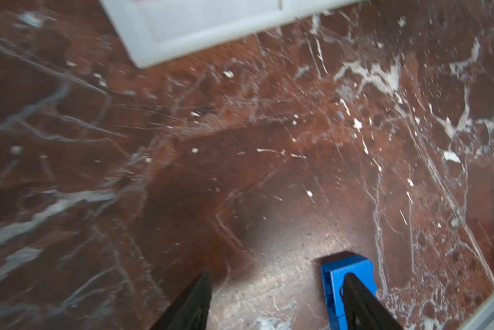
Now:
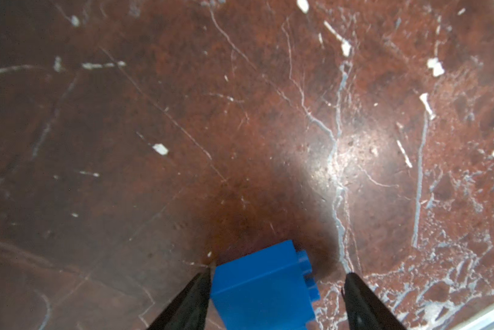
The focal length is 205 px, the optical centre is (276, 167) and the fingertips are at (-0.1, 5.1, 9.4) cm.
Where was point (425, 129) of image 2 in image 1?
[410, 207]
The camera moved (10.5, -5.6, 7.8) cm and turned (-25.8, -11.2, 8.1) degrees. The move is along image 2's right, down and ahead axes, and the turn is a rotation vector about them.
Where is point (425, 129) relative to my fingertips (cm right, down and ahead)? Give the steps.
Match in image 1: (410, 207)
Lens distortion: small
Corrected for the turn = (410, 207) rotated by (25.8, 11.2, -8.1) degrees = (482, 84)
Shift in x = 482 - 425 = 57 px
Pixels from centre = 482 - 276 = 206 px
Depth = (focal length * move right - pixels from centre * move ahead) / shift = (205 * 10.5 - 206 * 7.8) / 57 = (2152.5 - 1606.8) / 57 = 545.7 / 57 = 9.6 cm
Right of the camera: about 7.0 cm
Down from the camera: about -1.6 cm
From the fingertips = (right, down, depth) - fingertips = (7.0, -1.6, 9.6) - (-0.1, 5.1, 9.4) = (7.1, -6.7, 0.2) cm
Between the fingers? no
